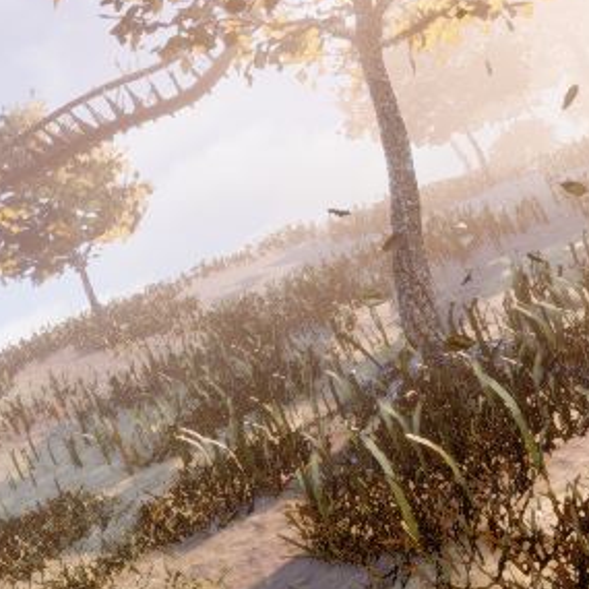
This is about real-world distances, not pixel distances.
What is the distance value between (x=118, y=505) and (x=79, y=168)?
22.9m

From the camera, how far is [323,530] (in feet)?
22.2

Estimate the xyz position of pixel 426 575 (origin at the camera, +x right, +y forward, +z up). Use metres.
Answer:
(1.06, 5.78, -2.28)

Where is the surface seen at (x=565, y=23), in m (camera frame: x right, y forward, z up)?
(21.09, 51.65, 21.46)

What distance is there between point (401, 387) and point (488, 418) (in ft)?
6.99

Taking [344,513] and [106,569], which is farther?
[106,569]

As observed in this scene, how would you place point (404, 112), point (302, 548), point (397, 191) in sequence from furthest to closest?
point (404, 112), point (397, 191), point (302, 548)

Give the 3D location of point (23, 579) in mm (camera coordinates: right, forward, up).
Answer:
(-3819, 9420, -3935)

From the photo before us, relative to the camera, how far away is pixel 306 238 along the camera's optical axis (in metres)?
45.1

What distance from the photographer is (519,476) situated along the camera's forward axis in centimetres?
657

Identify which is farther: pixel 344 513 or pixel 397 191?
pixel 397 191

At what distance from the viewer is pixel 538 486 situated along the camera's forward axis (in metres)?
6.50

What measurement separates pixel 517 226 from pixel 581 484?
16.0m

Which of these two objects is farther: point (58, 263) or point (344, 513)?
point (58, 263)

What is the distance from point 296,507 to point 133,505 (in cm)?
411

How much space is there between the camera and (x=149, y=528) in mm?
9005

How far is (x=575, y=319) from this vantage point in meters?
10.3

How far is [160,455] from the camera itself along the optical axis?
12930 mm

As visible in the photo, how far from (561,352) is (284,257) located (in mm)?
33047

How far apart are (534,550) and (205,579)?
3.41 m

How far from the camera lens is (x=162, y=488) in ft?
36.2

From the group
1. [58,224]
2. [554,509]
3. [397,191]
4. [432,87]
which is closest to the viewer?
[554,509]

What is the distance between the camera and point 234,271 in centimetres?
4249
